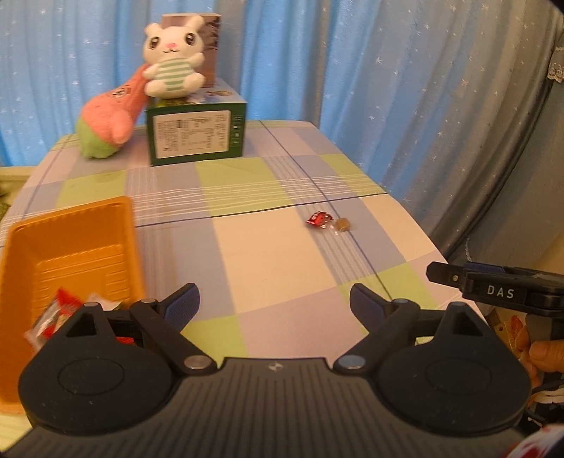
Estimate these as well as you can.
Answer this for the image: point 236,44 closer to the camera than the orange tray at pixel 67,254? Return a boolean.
false

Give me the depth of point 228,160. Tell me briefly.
Around 55.1 cm.

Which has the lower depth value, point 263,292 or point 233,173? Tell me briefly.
Point 263,292 is nearer the lens.

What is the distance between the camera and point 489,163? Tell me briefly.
Approximately 94.8 cm.

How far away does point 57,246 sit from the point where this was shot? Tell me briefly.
The camera is 28.9 cm from point 57,246.

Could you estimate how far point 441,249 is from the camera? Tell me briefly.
Somewhere near 130.7 cm.

